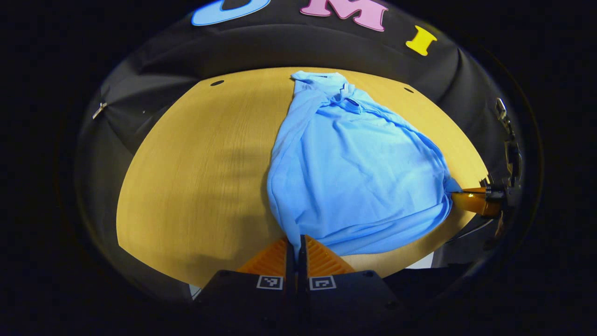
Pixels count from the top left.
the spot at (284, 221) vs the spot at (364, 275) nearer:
The spot at (364, 275)
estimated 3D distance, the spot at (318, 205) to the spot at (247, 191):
8.4 cm
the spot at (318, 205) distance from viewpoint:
15.5 cm
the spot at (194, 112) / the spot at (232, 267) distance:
37.0 cm
